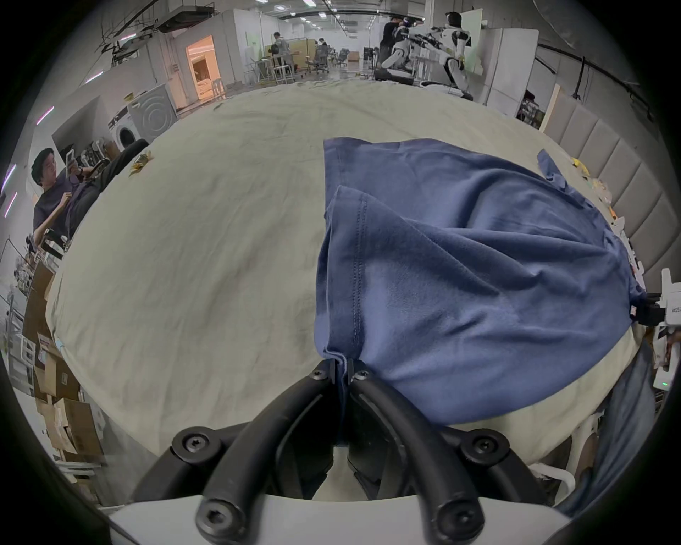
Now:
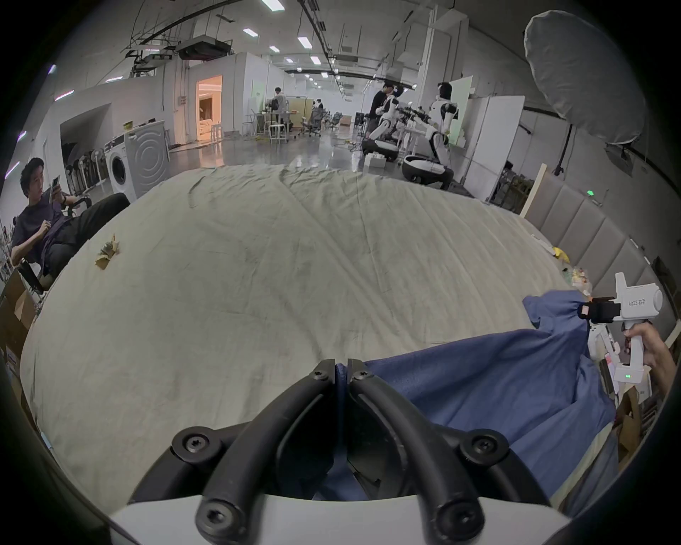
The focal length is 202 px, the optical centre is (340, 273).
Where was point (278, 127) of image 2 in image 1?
[282, 69]
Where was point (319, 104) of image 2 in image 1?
[322, 43]
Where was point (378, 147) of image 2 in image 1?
[391, 76]
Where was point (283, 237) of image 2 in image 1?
[309, 107]
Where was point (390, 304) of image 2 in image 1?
[409, 130]
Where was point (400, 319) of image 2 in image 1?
[419, 137]
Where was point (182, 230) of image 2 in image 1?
[215, 124]
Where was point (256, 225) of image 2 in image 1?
[283, 106]
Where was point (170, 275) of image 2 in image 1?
[209, 143]
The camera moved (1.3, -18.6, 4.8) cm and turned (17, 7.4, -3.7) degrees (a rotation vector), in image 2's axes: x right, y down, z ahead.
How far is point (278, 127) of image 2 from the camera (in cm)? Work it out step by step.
Match in image 1: (282, 69)
Lens distortion: too large to triangulate
Depth ≈ 379.5 cm
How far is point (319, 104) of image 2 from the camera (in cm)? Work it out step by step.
Match in image 1: (322, 43)
Lens distortion: too large to triangulate
Depth ≈ 488.6 cm
